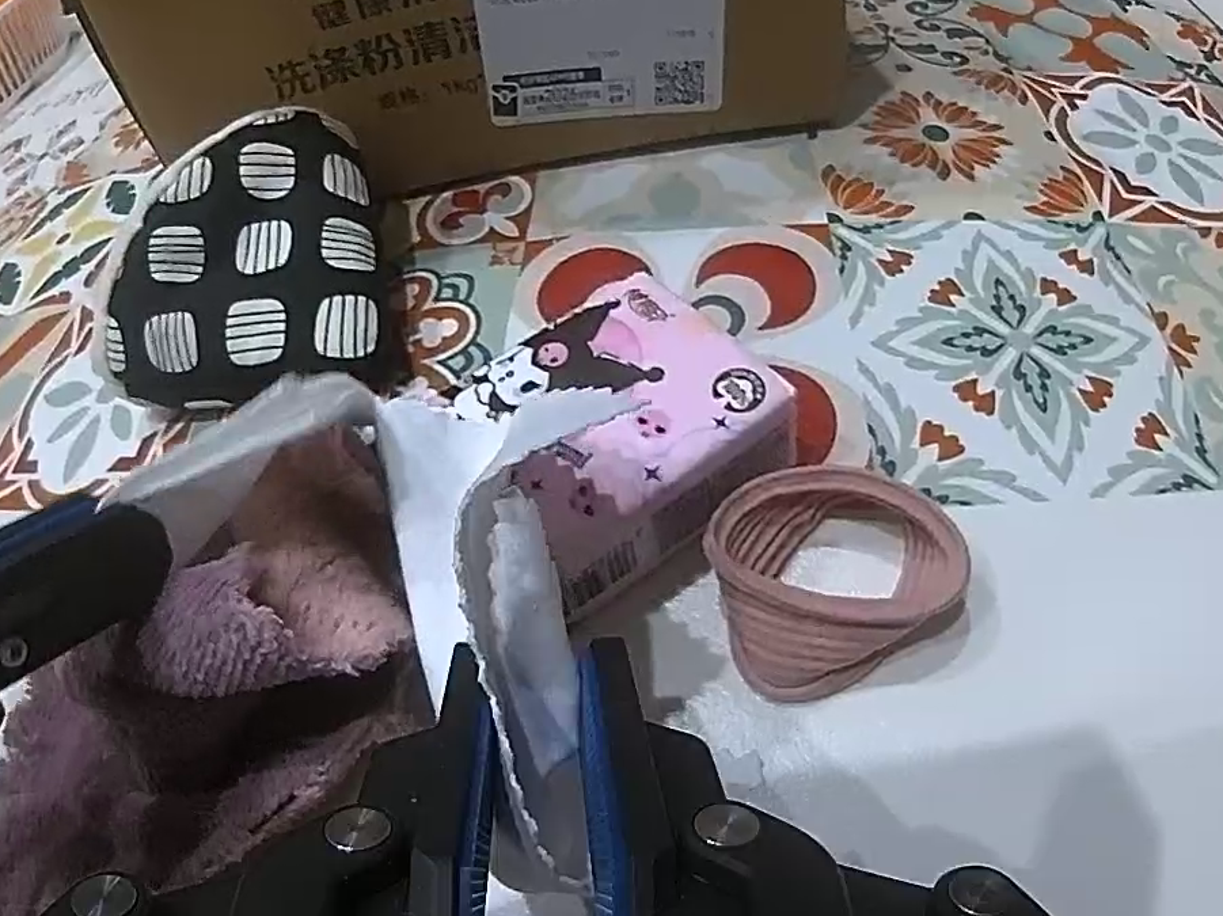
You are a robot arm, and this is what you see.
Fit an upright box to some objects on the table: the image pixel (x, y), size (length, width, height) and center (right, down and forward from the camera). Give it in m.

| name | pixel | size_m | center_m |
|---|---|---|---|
| pink hair tie | [789, 643] | [0.047, 0.041, 0.019] | [0.044, 0.023, 0.157] |

